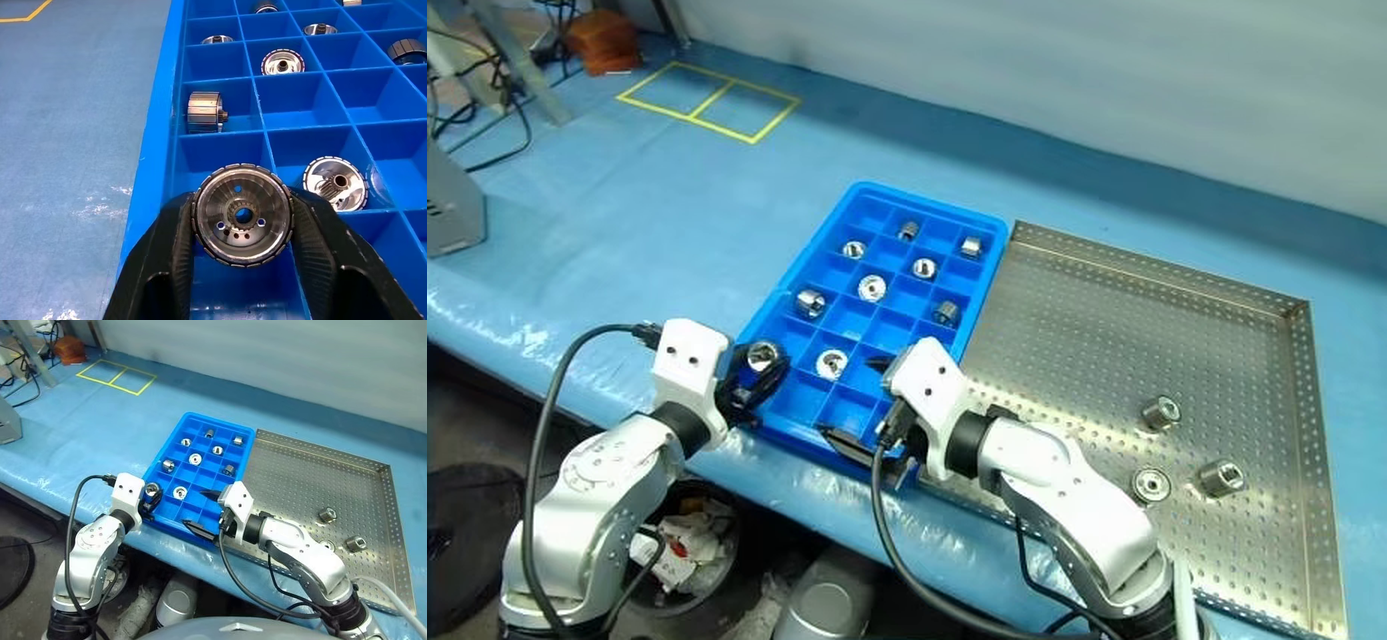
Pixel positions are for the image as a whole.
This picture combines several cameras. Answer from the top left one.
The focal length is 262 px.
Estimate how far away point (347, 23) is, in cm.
24.2
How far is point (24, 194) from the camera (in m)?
0.190
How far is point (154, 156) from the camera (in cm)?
12.0
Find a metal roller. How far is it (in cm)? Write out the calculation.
Pixel: (243, 215)
Edge pixels: (242, 164), (242, 266)
Span in the image = 266 - 164 = 102 px
Real span ≈ 3.8 cm
Distance from the camera = focal length · real span / span in the image = 262 · 3.8 / 102 = 9.8 cm
